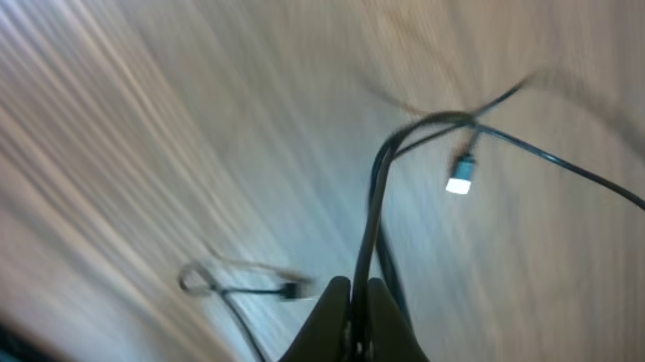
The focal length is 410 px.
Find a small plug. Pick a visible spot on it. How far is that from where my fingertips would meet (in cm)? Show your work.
Where the fingertips would meet: at (356, 299), depth: about 9.5 cm
Small plug: at (457, 185), depth: about 31.9 cm
Forward = object depth - fingertip depth = 31.9 - 9.5 = 22.4 cm
Right of the fingertips: about 7.7 cm
Down from the fingertips: about -1.0 cm
Total distance = sqrt(forward^2 + right^2 + down^2) = sqrt(22.4^2 + 7.7^2 + (-1.0)^2) = 23.7 cm
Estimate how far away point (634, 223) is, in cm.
37.1
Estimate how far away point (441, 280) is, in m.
0.367
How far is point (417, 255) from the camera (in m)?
0.347
